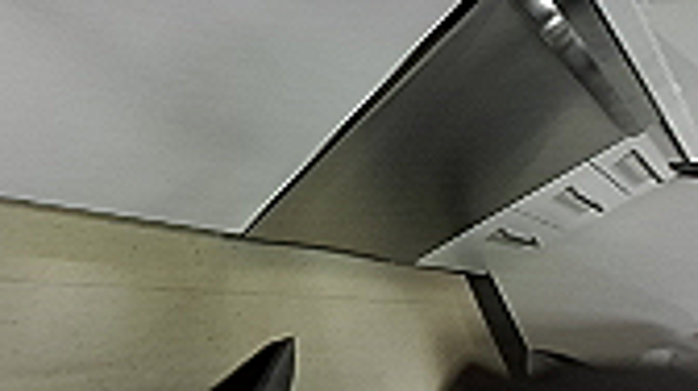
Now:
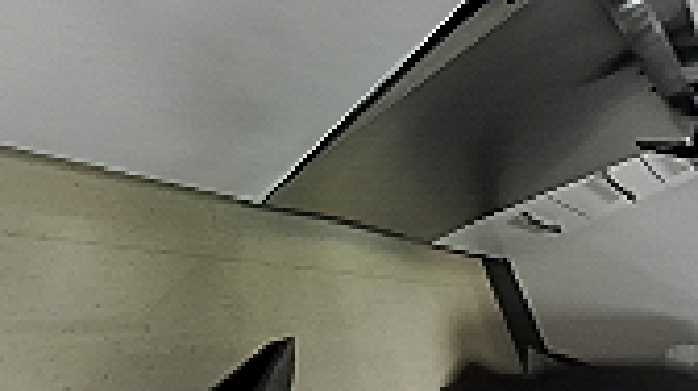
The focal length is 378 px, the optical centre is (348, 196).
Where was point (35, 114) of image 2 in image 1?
[17, 162]
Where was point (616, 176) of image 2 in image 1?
[582, 189]
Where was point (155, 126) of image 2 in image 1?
[136, 167]
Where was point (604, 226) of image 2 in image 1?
[578, 237]
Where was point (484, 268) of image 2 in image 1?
[467, 283]
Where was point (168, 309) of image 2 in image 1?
[152, 346]
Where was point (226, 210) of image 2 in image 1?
[209, 243]
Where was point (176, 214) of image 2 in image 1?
[159, 250]
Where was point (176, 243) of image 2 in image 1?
[159, 278]
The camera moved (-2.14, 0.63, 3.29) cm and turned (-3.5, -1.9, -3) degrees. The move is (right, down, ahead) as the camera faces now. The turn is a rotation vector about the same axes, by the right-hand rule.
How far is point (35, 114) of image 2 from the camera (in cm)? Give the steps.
In image 1: (17, 162)
Lens distortion: small
Without the rotation = (17, 162) rotated by (3.5, 1.9, 3) degrees = (39, 123)
Disparity in y = 123 - 114 = 9 px, too small to triangulate
Depth ≈ 53.9 cm
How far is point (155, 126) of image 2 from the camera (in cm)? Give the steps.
In image 1: (136, 167)
Lens distortion: small
Without the rotation = (136, 167) rotated by (3.5, 1.9, 3) degrees = (153, 134)
Disparity in y = 134 - 126 = 8 px, too small to triangulate
Depth ≈ 59.4 cm
